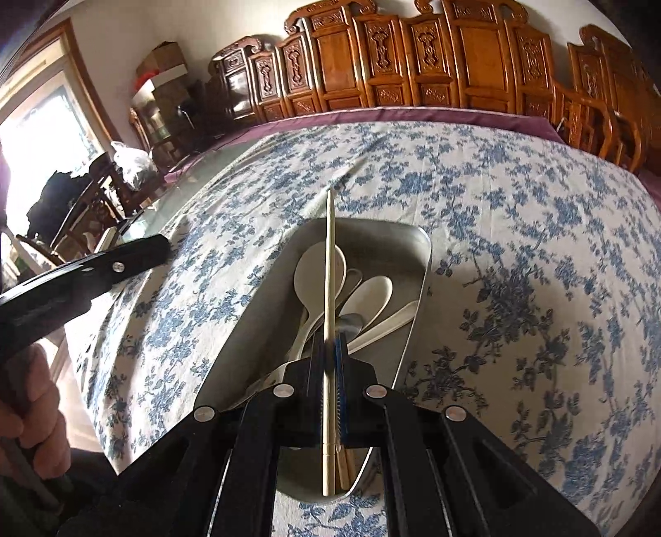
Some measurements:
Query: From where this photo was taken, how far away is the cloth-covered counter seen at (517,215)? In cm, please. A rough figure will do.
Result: approximately 24 cm
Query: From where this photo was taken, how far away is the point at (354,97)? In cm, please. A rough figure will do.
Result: approximately 103 cm
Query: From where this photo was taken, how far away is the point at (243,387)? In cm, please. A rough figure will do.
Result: approximately 19 cm
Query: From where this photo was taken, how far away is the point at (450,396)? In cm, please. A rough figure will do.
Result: approximately 16 cm
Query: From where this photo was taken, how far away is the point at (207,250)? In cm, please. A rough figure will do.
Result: approximately 36 cm
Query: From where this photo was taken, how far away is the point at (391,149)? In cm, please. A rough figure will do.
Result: approximately 41 cm
